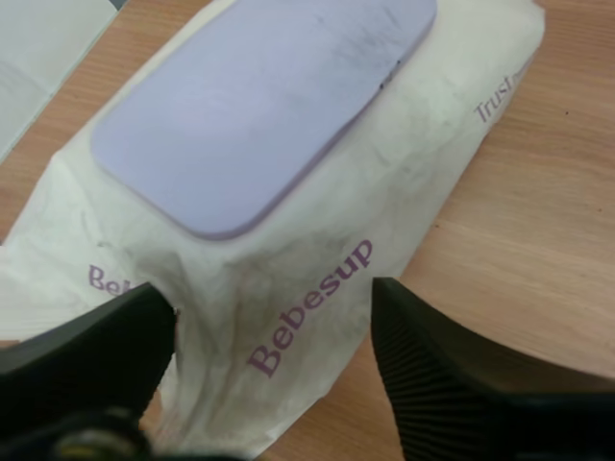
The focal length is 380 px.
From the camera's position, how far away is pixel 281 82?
112 mm

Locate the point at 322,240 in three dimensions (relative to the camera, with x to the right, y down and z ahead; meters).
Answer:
(0.002, 0.003, 0.105)

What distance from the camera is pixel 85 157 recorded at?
0.117m

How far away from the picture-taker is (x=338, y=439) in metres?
0.142

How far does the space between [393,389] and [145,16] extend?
27.2 centimetres

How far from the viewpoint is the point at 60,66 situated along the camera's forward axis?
0.229 meters

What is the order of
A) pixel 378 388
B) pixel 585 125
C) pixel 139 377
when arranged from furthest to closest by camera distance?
pixel 585 125 > pixel 378 388 > pixel 139 377

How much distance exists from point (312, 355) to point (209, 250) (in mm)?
48

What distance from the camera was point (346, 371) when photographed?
15.1 cm

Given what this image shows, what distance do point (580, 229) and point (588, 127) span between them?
0.183 feet

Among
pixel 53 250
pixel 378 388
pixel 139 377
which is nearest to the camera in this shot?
pixel 139 377

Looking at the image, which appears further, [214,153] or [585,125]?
[585,125]

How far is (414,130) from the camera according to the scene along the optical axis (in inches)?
4.56

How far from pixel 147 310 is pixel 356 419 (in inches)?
3.60

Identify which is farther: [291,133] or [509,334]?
[509,334]

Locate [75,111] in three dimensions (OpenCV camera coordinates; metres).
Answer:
(-0.142, -0.069, 0.219)

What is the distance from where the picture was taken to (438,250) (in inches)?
6.59

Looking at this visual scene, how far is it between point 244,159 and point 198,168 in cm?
1.3

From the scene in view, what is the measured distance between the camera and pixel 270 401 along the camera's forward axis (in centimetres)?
11.3

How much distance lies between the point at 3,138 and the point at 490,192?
0.867 feet

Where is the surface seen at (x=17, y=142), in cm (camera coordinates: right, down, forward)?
(-17.1, -5.0, 21.4)

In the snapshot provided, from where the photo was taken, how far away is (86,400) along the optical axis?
0.258ft

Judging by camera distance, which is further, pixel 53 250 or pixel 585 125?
pixel 585 125
